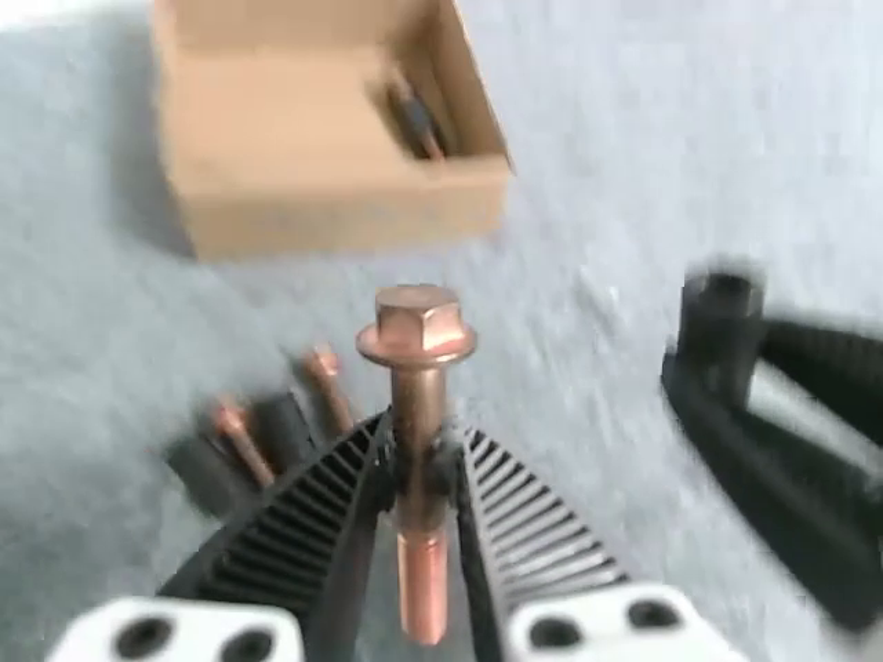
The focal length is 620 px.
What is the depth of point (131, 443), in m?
0.26
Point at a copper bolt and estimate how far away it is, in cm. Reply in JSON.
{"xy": [415, 400], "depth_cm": 11.2}
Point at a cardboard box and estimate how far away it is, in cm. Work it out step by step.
Position in the image: (316, 178)
Edges: (160, 132), (493, 115)
Size in the image = √((493 − 160)² + (132 − 115)²) = 333 px
Actual size ≈ 15.5 cm
Distance = focal length × actual size / size in the image = 620 × 15.5 / 333 = 28.9 cm
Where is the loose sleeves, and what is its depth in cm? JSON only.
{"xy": [261, 442], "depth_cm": 26.0}
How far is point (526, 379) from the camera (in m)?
0.29
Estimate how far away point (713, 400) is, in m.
0.14
